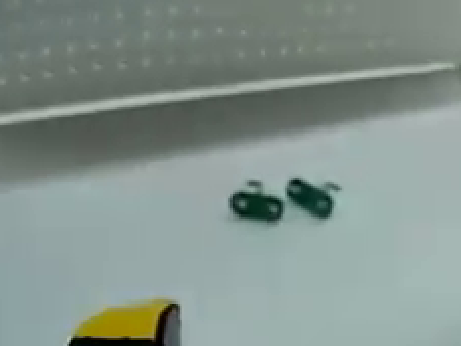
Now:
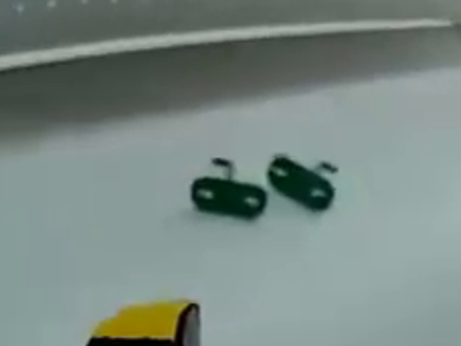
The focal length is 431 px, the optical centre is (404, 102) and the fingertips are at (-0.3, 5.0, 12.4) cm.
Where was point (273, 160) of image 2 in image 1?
[290, 181]
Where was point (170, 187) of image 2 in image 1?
[211, 200]
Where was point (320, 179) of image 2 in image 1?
[325, 195]
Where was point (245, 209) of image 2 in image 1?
[268, 215]
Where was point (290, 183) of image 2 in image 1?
[303, 197]
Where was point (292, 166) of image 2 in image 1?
[304, 185]
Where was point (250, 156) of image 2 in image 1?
[273, 177]
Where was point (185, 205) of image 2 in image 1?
[224, 211]
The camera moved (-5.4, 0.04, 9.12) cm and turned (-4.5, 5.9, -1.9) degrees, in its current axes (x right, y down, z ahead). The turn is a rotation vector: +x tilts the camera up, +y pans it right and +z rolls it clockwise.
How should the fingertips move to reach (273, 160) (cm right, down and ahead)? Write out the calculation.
Match in image 1: (290, 181)
Lens distortion: small
With the camera's turn undone = (290, 181) rotated by (4.5, -5.9, 1.9) degrees = (240, 144)
Disparity in x = 240 − 273 = -33 px
Pixels from centre = 240 − 404 = -164 px
Depth = (focal length × move right − pixels from centre × move ahead) ÷ disparity = (431 × (-5.4) − (-164) × 9.12) ÷ (-33) = (-2327.4 − (-1495.68)) ÷ (-33) = -831.72 ÷ (-33) = 25.2 cm
Right of the camera ≈ -8.0 cm
Down from the camera ≈ 3.6 cm
Offset = (right, down, depth) − fingertips = (-8.0, 3.6, 25.2) − (-0.3, 5.0, 12.4) = (-7.7, -1.4, 12.8) cm
Between the fingers? no
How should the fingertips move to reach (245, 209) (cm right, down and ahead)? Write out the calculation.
Match in image 1: (268, 215)
Lens distortion: significant, but it mostly cancels in the depth
With the camera's turn undone = (268, 215) rotated by (4.5, -5.9, 1.9) degrees = (217, 178)
Disparity in y = 178 − 209 = -31 px
Pixels from centre = 178 − 102 = 76 px
Depth = (focal length × move down − pixels from centre × move ahead) ÷ disparity = (431 × 0.04 − 76 × 9.12) ÷ (-31) = (17.24 − 693.12) ÷ (-31) = -675.88 ÷ (-31) = 21.8 cm
Right of the camera ≈ -8.7 cm
Down from the camera ≈ 5.8 cm
Offset = (right, down, depth) − fingertips = (-8.7, 5.8, 21.8) − (-0.3, 5.0, 12.4) = (-8.4, 0.8, 9.4) cm
Between the fingers? no
